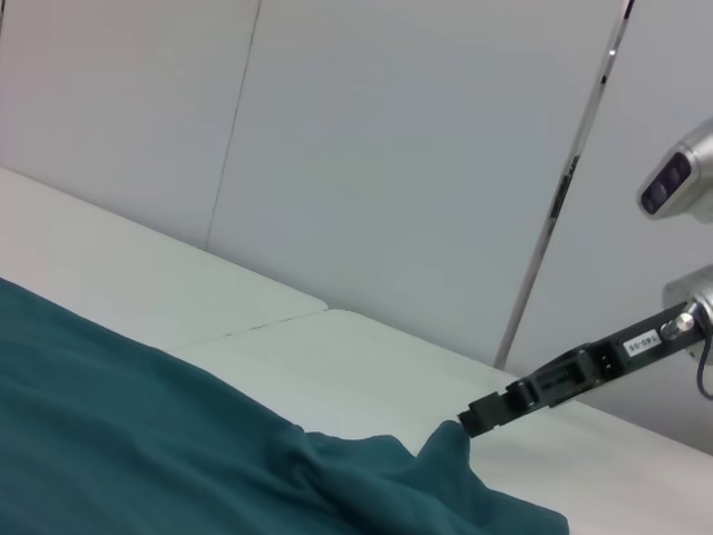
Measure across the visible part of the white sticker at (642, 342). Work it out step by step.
Real size ≈ 2.3 cm
Endpoints: (626, 351), (658, 335)
Size in the image = √((658 − 626)² + (351 − 335)²) = 36 px
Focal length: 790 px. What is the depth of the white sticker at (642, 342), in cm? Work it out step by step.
Distance = focal length × real size / size in the image = 790 × 2.3 / 36 = 50.5 cm
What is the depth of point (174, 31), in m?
0.956
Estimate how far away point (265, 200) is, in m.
0.937
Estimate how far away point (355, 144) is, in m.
0.871
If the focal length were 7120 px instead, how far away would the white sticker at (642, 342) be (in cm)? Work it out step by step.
Distance = focal length × real size / size in the image = 7120 × 2.3 / 36 = 454.9 cm
